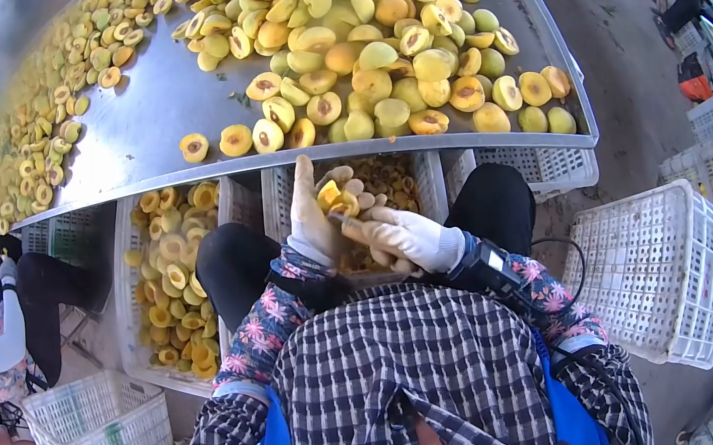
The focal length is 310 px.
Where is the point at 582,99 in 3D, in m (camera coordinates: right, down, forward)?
(0.407, -0.224, 0.406)

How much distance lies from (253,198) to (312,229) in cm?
42.9

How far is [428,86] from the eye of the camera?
1.410 ft

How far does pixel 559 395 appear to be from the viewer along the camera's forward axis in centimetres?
18.2

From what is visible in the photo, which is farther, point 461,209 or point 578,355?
point 461,209

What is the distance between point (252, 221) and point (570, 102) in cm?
77.1

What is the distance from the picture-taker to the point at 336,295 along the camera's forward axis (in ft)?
1.32

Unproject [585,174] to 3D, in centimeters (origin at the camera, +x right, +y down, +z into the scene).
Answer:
(55.1, -12.3, 58.1)

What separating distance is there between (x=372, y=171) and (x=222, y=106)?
404 millimetres

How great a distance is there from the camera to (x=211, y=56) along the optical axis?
0.49 meters

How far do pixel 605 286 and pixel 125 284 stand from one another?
121.9 cm

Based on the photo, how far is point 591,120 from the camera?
0.40 meters

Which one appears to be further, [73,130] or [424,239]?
[73,130]

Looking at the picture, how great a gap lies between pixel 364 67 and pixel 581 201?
2.678 ft

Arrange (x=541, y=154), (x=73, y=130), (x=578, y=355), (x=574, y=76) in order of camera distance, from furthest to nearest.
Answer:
(x=541, y=154) → (x=73, y=130) → (x=574, y=76) → (x=578, y=355)

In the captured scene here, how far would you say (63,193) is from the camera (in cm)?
55.0

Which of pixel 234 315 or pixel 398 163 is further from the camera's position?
pixel 398 163

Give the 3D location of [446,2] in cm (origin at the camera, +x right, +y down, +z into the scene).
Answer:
(16.6, -39.4, 42.8)

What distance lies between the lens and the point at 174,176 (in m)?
0.45

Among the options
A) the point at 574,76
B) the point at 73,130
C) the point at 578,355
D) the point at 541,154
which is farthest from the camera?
the point at 541,154

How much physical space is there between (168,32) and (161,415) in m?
1.22

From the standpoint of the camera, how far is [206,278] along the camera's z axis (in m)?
0.43

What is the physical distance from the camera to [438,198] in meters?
0.59
